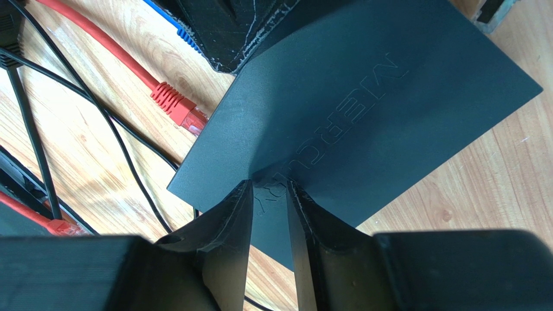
Let me know the depth of the spot at pixel 493,63. Use inches. No need to be exact. 4
Say how much deeper the spot at pixel 44,201 sits than the red plug at 174,100. Use inches. No need to be exact. 4
distance from camera to the spot at pixel 124,62? Use inches. No need to be exact. 6
How much further away from here is the spot at pixel 317,84 than the spot at pixel 239,239? Use inches. No need to be exact. 1
Which object has the greater depth, the spot at pixel 223,23 or the spot at pixel 138,183? spot at pixel 138,183
Report the point-to-point distance between the red plug at 174,100 and the spot at pixel 239,239. Use inches. No need to be exact. 4
